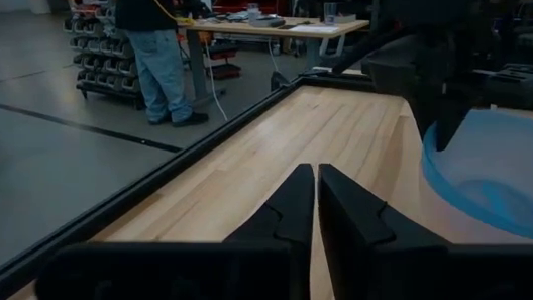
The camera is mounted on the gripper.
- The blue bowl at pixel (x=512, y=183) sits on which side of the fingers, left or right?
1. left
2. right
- 2. right
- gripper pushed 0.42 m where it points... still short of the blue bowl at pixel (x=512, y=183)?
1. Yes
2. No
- 2. No
